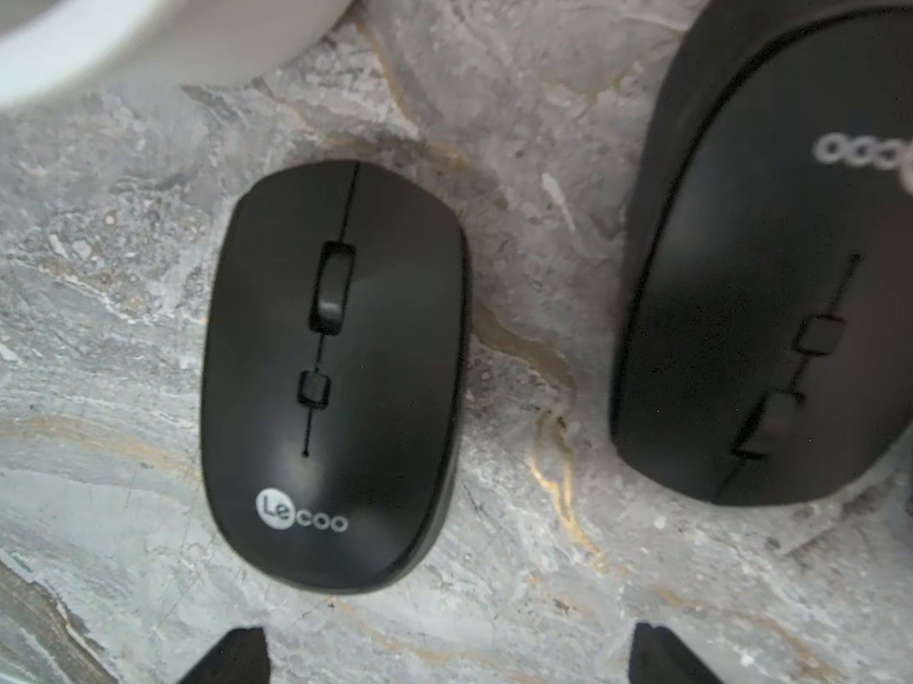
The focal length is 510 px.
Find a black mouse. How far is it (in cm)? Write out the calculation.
Location: (332, 380)
Edge pixels: (308, 589), (357, 161)
Size in pixels = √((357 − 308)² + (589 − 161)²) = 431 px
Physical size ≈ 8.8 cm
Distance from the camera = focal length × physical size ÷ size in pixels = 510 × 8.8 ÷ 431 = 10.4 cm
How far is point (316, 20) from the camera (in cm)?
9.3
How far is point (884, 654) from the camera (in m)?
0.135
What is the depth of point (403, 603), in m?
0.153
